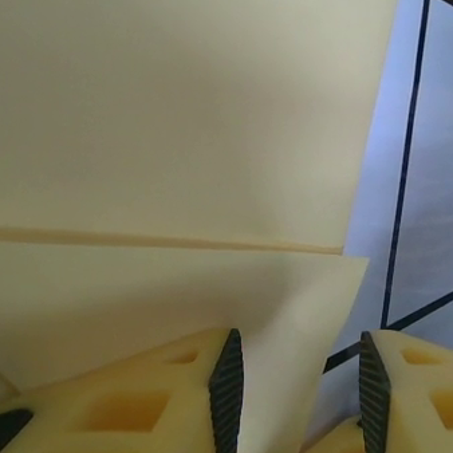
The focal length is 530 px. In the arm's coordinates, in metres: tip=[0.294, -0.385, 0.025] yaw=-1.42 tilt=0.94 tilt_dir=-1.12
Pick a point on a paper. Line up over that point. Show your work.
Paper: pixel (48, 311)
Spot straight below the gripper: (239, 326)
Gap right in the image ≈ -0.036 m
Gap up in the image ≈ 0.019 m
Image right, in the arm's axes = (cos(yaw), sin(yaw)) = (cos(-1.42), sin(-1.42)) = (0.150, -0.989)
Image up, in the arm's axes = (-sin(yaw), cos(yaw)) = (0.989, 0.150)
Move = gap right × image right + gap up × image up = -0.036 × (0.150, -0.989) + 0.019 × (0.989, 0.150) = (0.013, 0.038) m
Goal = tip + move = (0.294, -0.385) + (0.013, 0.038) = (0.307, -0.347) m
Distance to move = √(0.013² + 0.038²) = 0.040 m
Lined up already (within 0.02 m)? 0.040 ≥ 0.02, so no
